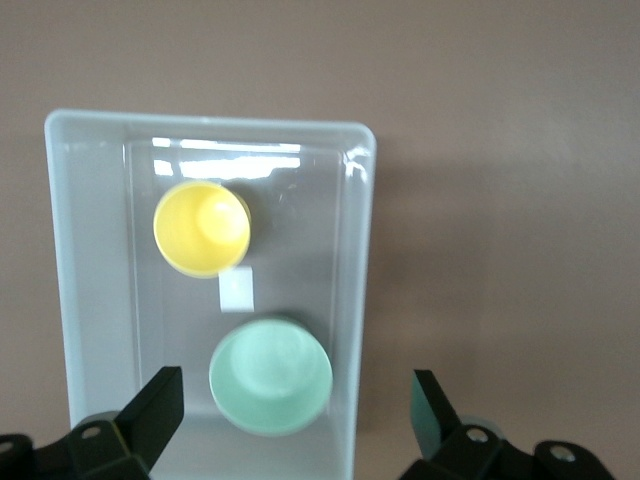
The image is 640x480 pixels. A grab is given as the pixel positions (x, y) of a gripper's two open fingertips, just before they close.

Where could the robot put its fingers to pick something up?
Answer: [[181, 181], [231, 270]]

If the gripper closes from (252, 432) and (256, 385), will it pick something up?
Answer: No

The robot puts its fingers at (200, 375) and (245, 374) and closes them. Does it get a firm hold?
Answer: Yes

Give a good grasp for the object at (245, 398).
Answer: [[208, 391], [253, 386]]

